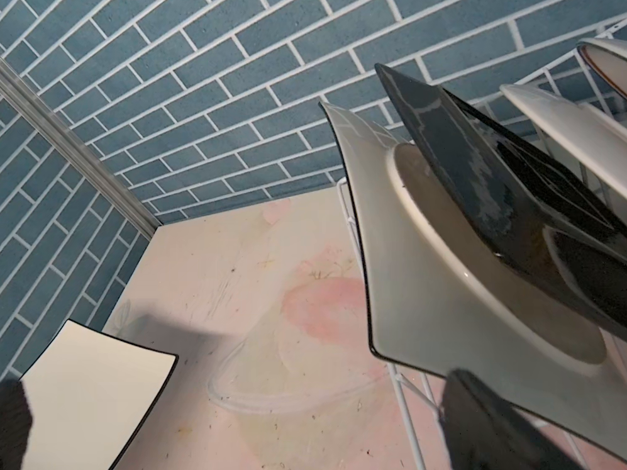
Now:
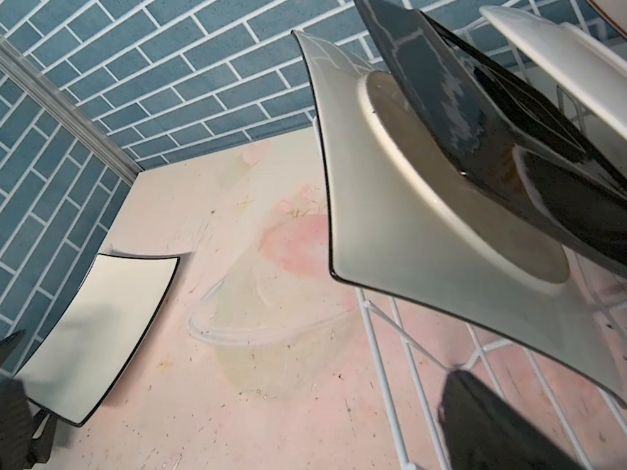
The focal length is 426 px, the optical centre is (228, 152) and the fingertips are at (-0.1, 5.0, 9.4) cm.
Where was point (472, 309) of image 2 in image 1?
[511, 390]
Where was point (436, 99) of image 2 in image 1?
[465, 178]
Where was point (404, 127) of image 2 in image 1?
[434, 202]
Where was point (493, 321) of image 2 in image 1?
[530, 401]
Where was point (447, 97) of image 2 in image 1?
[475, 176]
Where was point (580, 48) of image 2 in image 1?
[600, 128]
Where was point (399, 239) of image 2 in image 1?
[433, 314]
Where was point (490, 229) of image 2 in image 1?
[523, 306]
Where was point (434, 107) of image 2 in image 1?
[464, 187]
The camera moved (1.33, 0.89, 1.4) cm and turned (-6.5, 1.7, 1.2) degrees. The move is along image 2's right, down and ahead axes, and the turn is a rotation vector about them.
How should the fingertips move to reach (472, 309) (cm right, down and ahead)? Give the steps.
In image 1: (511, 390)
Lens distortion: small, but non-square pixels can throw off triangulation
Depth by eye: about 18.9 cm
Right of the camera: about 10.8 cm
Down from the camera: about 6.5 cm
From the fingertips = (right, down, depth) - fingertips = (10.8, 6.5, 18.9) - (-0.1, 5.0, 9.4) = (10.9, 1.5, 9.5) cm
Between the fingers? no
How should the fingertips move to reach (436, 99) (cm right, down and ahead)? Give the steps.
In image 1: (465, 178)
Lens distortion: small, but non-square pixels can throw off triangulation
Depth by eye: about 21.5 cm
Right of the camera = (x - centre x) * depth / focal length = (436 - 228) * 21.5 / 426 = 10.5 cm
Down from the camera = (y - centre y) * depth / focal length = (99 - 152) * 21.5 / 426 = -2.7 cm
From the fingertips = (right, down, depth) - fingertips = (10.5, -2.7, 21.5) - (-0.1, 5.0, 9.4) = (10.6, -7.7, 12.1) cm
Between the fingers? no
